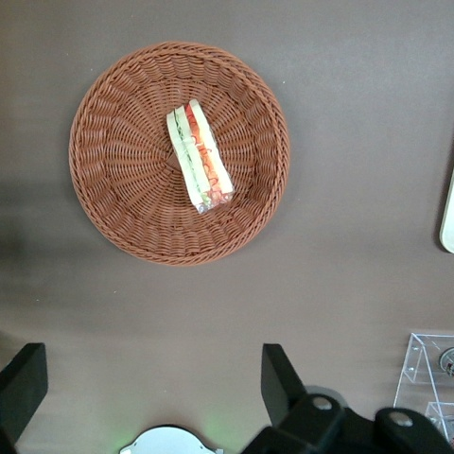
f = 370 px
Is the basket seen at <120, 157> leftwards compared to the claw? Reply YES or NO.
YES.
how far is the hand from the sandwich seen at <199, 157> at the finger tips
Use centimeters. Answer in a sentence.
The distance separating the sandwich seen at <199, 157> from the fingertips is 32.1 cm.
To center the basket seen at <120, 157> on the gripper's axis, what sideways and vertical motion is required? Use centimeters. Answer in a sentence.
The alignment correction needed for the basket seen at <120, 157> in the end effector's frame is 7.9 cm to the left and 9.7 cm up.
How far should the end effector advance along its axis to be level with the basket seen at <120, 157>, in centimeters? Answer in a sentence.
The axial distance from the jaws to the basket seen at <120, 157> is 39.4 cm.
